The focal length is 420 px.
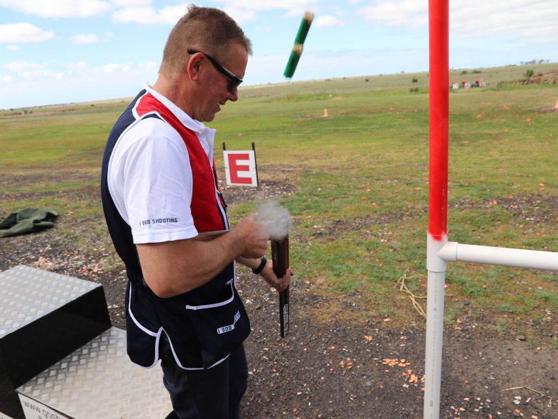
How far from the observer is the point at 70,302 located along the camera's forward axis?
9.30 feet

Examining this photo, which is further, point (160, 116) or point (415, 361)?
point (415, 361)

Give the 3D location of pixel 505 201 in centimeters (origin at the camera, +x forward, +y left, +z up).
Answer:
(684, -368, 12)

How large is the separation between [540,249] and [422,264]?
61.1 inches

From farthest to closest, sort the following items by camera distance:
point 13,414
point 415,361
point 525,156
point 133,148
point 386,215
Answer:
1. point 525,156
2. point 386,215
3. point 415,361
4. point 13,414
5. point 133,148

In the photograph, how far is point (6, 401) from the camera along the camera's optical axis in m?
2.68

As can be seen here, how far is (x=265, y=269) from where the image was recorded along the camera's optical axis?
237 cm

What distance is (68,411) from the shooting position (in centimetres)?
240

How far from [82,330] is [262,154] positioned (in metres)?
10.7

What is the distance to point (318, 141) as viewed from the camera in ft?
49.7

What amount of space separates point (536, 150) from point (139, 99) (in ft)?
37.0

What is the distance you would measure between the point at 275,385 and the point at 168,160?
2.34 metres

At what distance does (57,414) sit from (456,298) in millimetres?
3490

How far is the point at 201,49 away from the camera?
159 cm

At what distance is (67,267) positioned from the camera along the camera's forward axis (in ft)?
18.5

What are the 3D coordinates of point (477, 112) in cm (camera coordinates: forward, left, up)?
(1854, -874, 425)

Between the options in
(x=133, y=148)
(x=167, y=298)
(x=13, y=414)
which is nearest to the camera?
(x=133, y=148)

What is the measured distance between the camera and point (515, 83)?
35.0 m

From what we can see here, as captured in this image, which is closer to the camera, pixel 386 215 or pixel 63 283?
pixel 63 283

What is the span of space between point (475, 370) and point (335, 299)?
149cm

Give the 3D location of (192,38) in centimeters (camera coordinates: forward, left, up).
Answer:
(159, 33, 64)

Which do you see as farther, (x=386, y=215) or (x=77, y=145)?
(x=77, y=145)

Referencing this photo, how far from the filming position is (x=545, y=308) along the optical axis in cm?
384
